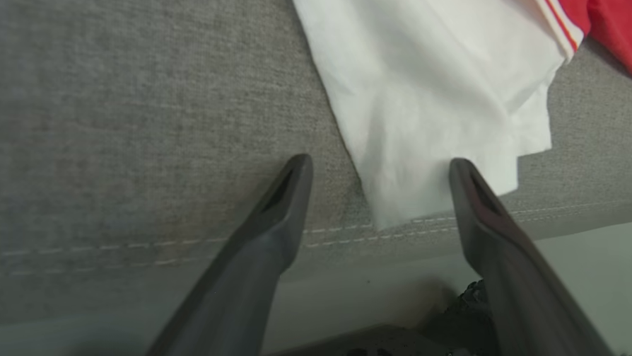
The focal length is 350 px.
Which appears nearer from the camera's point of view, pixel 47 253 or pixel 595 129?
pixel 47 253

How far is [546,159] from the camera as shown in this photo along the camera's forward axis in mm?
162

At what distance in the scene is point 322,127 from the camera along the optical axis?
0.095 m

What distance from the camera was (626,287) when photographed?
2.463 ft

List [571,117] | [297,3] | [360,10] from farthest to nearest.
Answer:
1. [571,117]
2. [297,3]
3. [360,10]

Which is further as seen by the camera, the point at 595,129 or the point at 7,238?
the point at 595,129

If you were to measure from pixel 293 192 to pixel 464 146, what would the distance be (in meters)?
0.047

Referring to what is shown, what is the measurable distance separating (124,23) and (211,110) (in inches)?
1.08

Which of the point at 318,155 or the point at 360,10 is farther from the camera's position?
the point at 318,155

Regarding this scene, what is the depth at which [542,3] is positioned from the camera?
111 millimetres

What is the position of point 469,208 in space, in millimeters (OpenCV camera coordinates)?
(29, 6, 62)

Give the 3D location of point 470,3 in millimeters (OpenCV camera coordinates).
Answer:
(54, -61, 110)

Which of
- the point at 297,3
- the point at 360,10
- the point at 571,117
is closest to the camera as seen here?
the point at 360,10

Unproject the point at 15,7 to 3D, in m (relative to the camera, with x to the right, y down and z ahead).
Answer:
(-0.063, -0.036, 0.076)

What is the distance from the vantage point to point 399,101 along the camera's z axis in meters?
0.080

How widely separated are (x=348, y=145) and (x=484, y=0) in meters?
0.081

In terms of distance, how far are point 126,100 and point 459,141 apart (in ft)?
0.269

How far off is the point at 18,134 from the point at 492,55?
122mm

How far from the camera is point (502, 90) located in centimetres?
9.1

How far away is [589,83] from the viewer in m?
0.164

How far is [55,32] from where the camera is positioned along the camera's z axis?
8.0 centimetres

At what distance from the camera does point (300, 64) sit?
99 mm

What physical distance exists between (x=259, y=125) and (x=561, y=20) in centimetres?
11.6
